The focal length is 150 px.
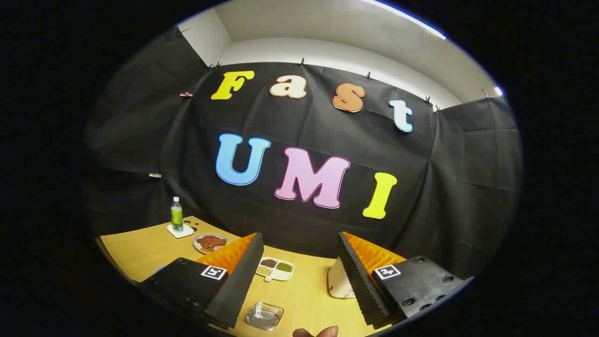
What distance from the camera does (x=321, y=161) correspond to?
827mm

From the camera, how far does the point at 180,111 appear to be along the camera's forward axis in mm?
868

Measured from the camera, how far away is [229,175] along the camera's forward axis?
0.85 meters

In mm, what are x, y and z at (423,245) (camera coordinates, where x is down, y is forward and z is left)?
(603, 759, -897)

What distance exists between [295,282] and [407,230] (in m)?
0.80

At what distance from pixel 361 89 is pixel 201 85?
4.303 ft

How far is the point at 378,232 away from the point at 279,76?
4.485ft

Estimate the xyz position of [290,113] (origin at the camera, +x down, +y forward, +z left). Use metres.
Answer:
(-0.415, 0.845, 0.078)

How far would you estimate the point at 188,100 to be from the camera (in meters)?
0.88

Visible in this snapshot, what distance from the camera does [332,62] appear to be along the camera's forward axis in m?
0.88

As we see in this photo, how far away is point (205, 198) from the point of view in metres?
0.86

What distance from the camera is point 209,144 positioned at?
2.843 ft

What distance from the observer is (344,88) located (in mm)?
840

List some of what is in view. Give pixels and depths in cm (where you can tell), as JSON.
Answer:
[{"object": "wooden table", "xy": [309, 295]}, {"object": "small glass dish", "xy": [265, 316]}, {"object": "green-labelled bottle", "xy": [176, 215], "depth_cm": 55.1}]

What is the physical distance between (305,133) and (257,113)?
13.64 inches
